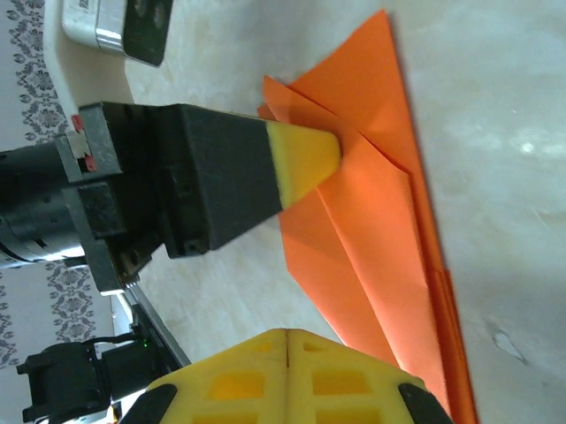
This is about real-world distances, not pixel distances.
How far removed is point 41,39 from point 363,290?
2.099ft

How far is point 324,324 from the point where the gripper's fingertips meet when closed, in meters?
0.10

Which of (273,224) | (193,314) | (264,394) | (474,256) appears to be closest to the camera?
(264,394)

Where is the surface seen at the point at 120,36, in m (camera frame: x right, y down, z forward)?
(-0.061, -0.068, 0.130)

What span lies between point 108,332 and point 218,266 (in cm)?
59.7

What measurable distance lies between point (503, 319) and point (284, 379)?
0.09 meters

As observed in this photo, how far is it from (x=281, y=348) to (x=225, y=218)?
0.238 ft

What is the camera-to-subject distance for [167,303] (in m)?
0.41

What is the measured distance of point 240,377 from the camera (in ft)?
0.23

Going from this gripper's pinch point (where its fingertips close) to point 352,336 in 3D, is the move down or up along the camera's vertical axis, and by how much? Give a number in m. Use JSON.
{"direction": "down", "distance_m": 0.024}

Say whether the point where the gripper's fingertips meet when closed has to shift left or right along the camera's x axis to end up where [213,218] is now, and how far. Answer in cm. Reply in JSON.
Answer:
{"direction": "left", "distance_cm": 2.9}

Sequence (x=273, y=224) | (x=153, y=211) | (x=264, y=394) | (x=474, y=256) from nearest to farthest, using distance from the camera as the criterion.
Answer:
(x=264, y=394) → (x=474, y=256) → (x=153, y=211) → (x=273, y=224)

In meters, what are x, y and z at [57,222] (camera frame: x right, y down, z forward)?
(-0.095, 0.003, 0.144)

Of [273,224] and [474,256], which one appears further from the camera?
[273,224]

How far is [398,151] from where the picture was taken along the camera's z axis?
0.444 feet

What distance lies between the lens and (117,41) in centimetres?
13.0

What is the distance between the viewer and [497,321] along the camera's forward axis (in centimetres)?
11.5

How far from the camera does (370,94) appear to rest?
143mm

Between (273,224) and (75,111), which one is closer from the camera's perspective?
(75,111)

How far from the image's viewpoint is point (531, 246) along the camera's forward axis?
0.10 metres

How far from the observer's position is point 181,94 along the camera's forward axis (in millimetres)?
296

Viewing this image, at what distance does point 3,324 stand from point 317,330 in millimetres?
680

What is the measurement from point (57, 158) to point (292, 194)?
100mm

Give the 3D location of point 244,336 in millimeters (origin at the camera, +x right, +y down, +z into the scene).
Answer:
(-29, 91, 262)

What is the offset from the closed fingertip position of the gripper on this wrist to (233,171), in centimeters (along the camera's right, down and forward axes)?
(-2.0, -5.2, 4.2)

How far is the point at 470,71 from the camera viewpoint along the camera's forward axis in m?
0.11
